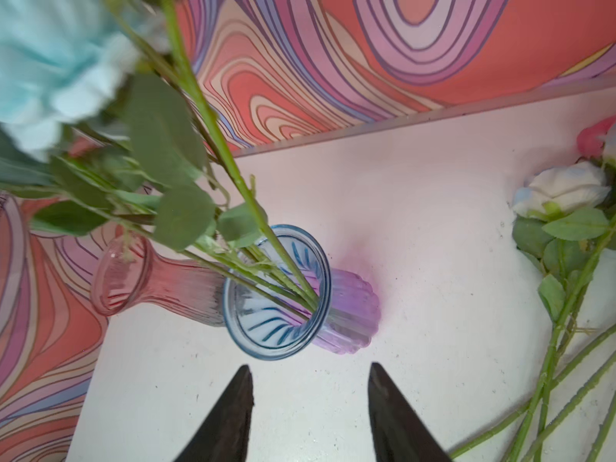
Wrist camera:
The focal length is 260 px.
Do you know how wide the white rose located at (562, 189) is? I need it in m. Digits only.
0.049

